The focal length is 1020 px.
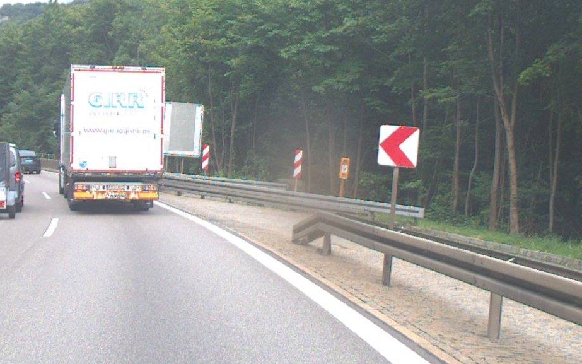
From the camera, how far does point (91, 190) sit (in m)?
26.8

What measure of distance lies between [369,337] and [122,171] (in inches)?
731

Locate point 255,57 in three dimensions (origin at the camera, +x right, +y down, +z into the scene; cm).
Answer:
(-196, -648, 5540)

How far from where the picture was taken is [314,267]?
47.5 feet

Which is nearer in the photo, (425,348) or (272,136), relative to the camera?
(425,348)

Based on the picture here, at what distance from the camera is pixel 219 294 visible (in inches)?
460

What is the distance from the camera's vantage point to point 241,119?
62742 millimetres

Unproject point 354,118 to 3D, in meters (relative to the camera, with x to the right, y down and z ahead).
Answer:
(3.09, -2.97, 50.06)

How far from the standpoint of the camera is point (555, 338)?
10.4m

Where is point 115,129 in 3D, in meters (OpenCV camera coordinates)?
(-4.64, -1.31, 26.62)

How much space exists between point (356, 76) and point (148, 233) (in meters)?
26.2

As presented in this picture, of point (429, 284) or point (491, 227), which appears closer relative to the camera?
point (429, 284)

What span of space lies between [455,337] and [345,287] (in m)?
3.34

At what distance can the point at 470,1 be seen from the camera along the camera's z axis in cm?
3405

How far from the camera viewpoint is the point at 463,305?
40.3 ft

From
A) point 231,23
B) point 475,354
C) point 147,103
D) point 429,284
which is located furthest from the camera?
point 231,23

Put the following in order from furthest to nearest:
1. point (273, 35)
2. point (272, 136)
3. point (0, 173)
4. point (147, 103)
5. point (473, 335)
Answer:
point (272, 136) > point (273, 35) > point (147, 103) > point (0, 173) > point (473, 335)

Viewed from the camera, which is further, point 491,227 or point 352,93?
point 352,93

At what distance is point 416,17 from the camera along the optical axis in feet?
150

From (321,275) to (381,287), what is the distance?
1055 millimetres

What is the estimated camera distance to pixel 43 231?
21.1 meters

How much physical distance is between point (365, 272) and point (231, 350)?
21.5ft

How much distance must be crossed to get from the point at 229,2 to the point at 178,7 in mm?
4587
